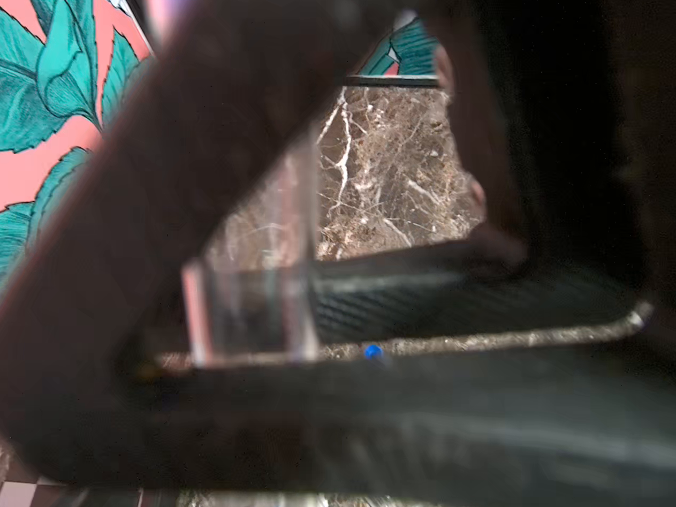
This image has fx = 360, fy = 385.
Please tell me whether the spot at (409, 216) or the spot at (413, 57) is farther from the camera.
Answer: spot at (413, 57)
For the log: distance between the spot at (26, 68) and the spot at (2, 52)? Measure in millimetres. Digits only.
Answer: 27
What's the depth to the spot at (452, 226)? Measure in millimetres. Digits only.
Answer: 375
